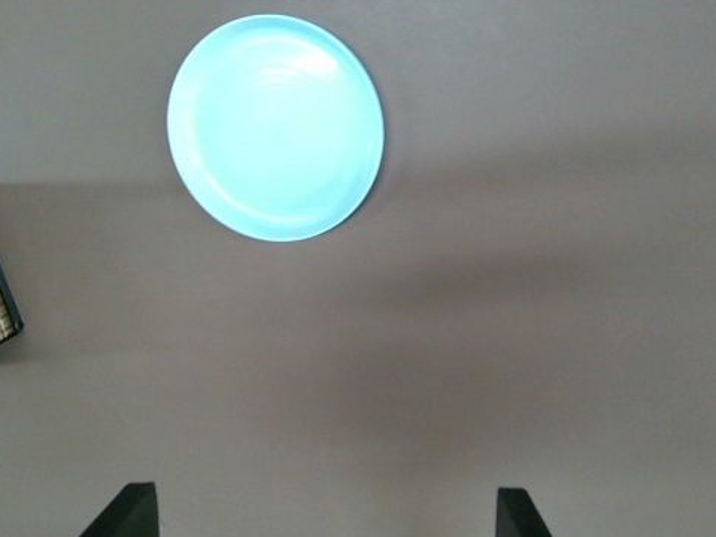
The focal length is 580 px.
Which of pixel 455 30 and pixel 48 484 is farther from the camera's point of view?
pixel 48 484

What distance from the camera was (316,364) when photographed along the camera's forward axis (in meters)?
0.58

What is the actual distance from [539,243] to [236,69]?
0.30 meters

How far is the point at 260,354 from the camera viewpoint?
0.58 m

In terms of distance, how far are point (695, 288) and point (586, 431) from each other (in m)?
0.17

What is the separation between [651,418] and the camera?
21.19 inches

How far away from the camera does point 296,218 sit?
526 mm

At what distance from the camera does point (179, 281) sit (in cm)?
57.1

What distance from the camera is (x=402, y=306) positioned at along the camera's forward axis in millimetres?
542

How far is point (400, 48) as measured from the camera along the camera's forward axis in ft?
1.55

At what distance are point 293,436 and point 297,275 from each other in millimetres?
181

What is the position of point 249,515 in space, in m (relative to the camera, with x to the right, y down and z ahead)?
(-0.124, 0.283, 0.651)

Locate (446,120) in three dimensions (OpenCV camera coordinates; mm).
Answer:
(74, -123, 484)

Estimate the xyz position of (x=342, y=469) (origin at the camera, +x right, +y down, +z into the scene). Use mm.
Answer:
(-17, 215, 611)

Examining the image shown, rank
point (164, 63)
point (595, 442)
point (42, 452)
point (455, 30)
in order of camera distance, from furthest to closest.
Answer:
point (42, 452), point (595, 442), point (164, 63), point (455, 30)

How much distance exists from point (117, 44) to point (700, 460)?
2.176ft

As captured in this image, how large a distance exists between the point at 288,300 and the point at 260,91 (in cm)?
19.2

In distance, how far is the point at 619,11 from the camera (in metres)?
0.44

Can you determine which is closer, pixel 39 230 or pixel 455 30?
pixel 455 30

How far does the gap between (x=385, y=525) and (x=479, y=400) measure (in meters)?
0.19

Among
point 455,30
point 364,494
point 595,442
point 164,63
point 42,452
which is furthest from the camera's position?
point 42,452

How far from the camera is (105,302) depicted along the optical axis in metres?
0.59
